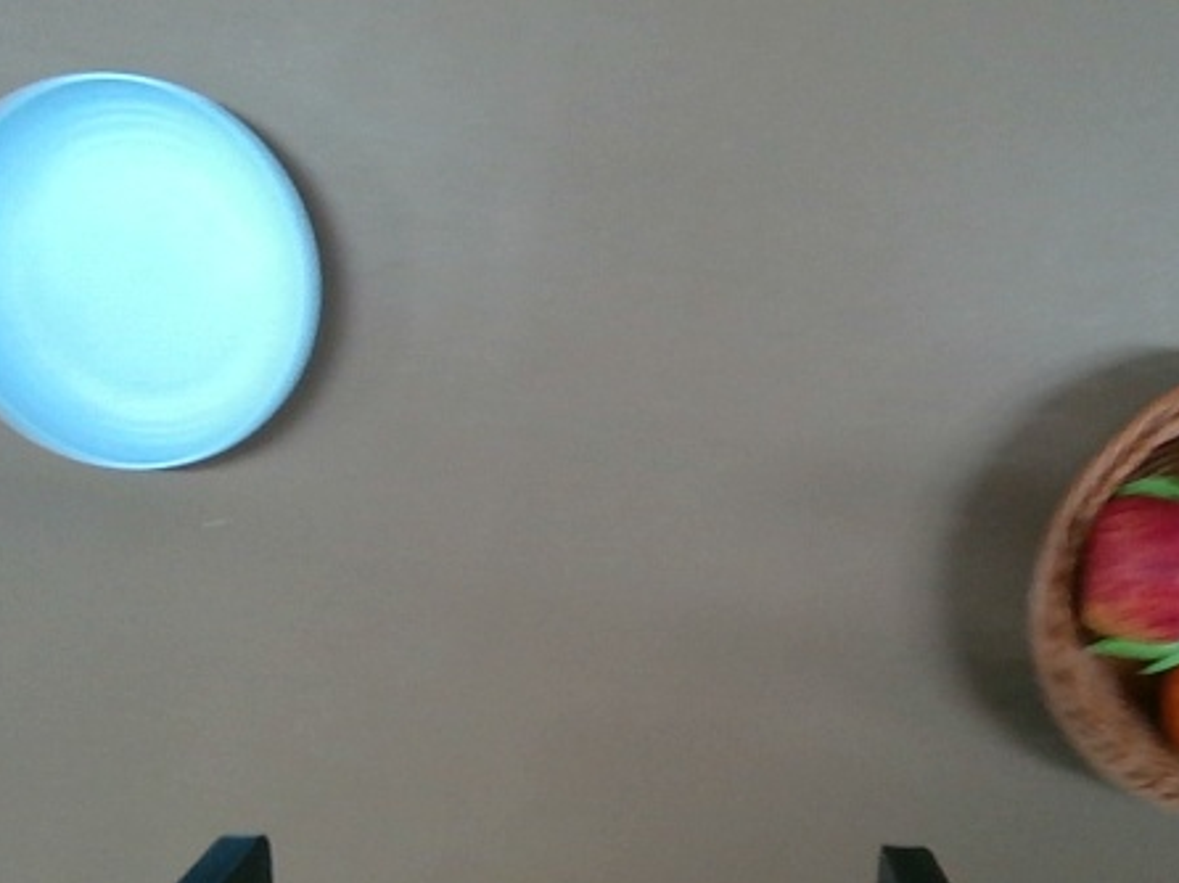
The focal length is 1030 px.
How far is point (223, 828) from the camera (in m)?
0.613
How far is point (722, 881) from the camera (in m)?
0.616
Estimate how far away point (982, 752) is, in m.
0.596
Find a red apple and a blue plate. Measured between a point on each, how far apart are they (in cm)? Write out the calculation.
Red apple: pixel (1156, 556), depth ≈ 47.2 cm
Blue plate: pixel (117, 241), depth ≈ 53.4 cm
Difference in the image plane ≈ 53.9 cm
Depth difference = 53.4 − 47.2 = 6.2 cm
Straight-line distance = √(difference in the image plane² + depth difference²) = √(53.9² + 6.2²) = 54.3 cm
